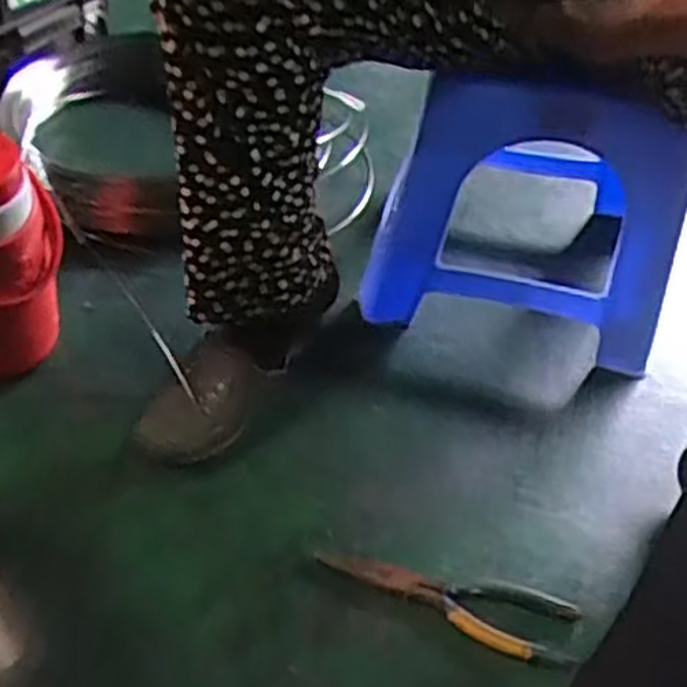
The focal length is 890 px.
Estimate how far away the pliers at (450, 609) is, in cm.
65.9
